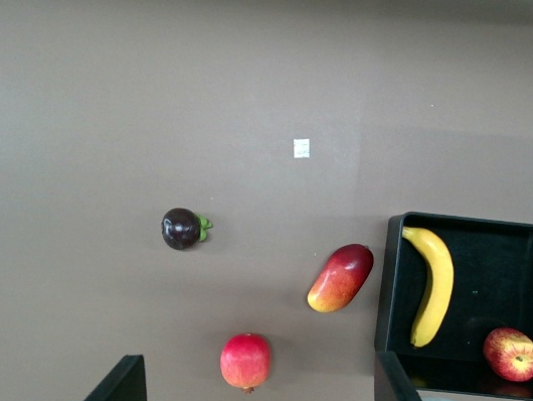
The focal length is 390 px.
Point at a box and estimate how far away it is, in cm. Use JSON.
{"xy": [528, 278], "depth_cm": 61.9}
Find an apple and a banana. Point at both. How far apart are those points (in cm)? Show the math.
Apple: at (512, 356), depth ≈ 55.9 cm
Banana: at (436, 296), depth ≈ 58.2 cm
Difference in the image plane ≈ 13.1 cm
Depth difference = 58.2 - 55.9 = 2.3 cm
Total distance = √(difference in the image plane² + depth difference²) = √(13.1² + 2.3²) = 13.3 cm
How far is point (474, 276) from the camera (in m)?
0.620
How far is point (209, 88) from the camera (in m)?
0.608
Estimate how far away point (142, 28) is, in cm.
60.4
